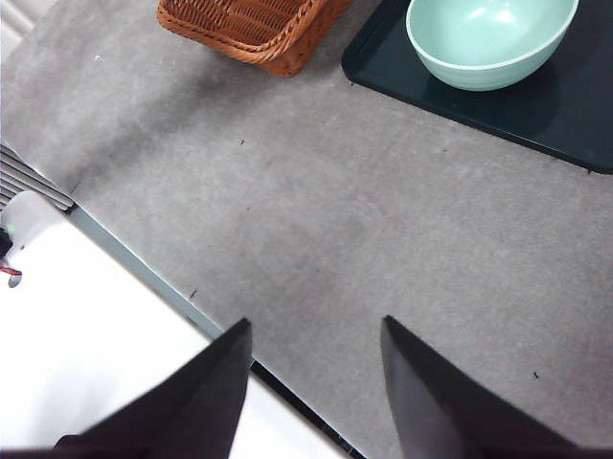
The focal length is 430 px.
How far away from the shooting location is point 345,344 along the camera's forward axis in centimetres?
32.0

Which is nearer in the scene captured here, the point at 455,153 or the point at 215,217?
the point at 455,153

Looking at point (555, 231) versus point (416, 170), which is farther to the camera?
point (416, 170)

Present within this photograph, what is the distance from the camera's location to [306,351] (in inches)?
12.89

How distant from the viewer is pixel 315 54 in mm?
441

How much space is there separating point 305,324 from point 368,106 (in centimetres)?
20.4

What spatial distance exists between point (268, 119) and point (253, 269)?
156mm

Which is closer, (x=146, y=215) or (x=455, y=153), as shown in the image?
(x=455, y=153)

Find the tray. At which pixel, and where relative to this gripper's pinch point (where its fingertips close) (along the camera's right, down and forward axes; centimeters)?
(575, 106), offset (19.5, -12.1, 20.3)

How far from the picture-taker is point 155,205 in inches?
17.18

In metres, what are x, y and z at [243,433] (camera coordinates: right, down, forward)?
(-0.052, 0.152, 0.319)

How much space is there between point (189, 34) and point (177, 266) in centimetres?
22.8

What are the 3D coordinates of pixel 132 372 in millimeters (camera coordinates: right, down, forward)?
(-155, 124, 371)

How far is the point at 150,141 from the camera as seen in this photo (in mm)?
475

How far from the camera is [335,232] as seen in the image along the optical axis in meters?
0.36

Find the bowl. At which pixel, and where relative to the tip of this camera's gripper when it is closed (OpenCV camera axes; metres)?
[490,39], offset (0.150, -0.191, 0.248)

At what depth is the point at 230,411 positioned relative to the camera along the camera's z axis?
102 mm

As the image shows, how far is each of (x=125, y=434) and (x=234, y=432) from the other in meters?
0.04

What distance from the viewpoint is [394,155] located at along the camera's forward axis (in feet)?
1.20
